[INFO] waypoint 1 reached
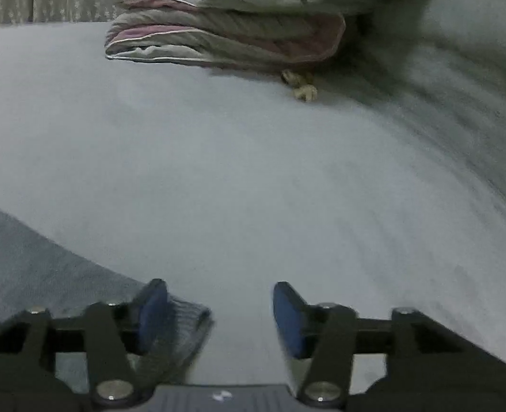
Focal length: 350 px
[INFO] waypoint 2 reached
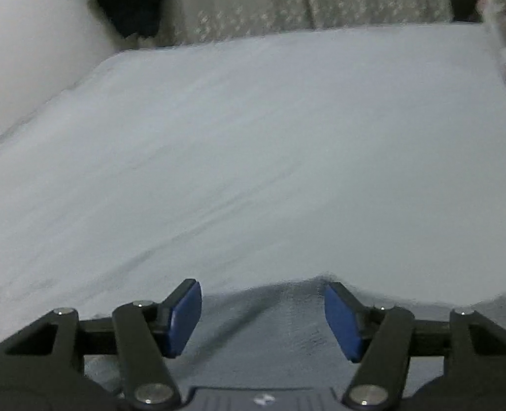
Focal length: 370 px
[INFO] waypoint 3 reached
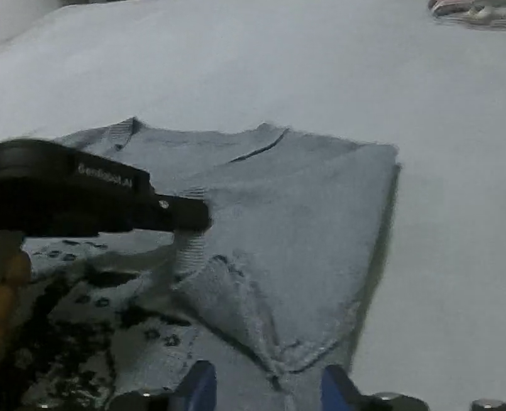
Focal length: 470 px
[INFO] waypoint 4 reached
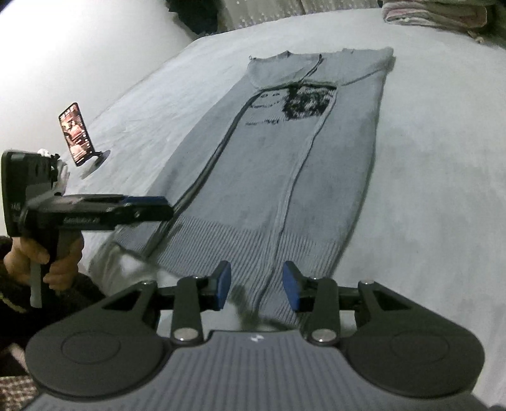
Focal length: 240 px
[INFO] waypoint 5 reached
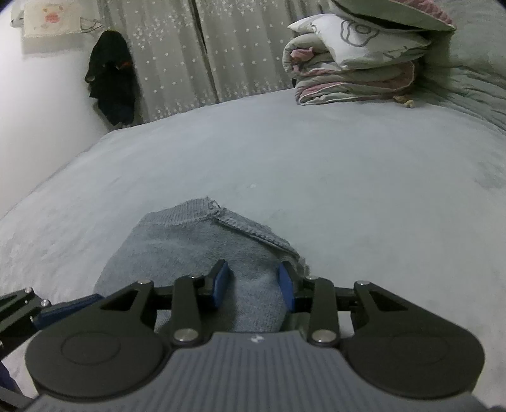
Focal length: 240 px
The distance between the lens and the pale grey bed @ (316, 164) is 13 inches.
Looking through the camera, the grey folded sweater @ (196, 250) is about 6 inches away.
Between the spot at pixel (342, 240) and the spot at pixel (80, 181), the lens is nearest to the spot at pixel (342, 240).
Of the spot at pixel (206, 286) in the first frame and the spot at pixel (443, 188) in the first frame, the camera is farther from the spot at pixel (443, 188) in the first frame.
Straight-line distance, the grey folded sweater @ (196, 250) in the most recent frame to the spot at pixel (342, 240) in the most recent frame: 5 inches.
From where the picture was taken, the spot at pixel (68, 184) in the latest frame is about 25 inches away.
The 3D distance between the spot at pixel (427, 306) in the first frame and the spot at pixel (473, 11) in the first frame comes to 16 inches.
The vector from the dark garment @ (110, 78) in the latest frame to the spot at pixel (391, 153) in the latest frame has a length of 98 inches.
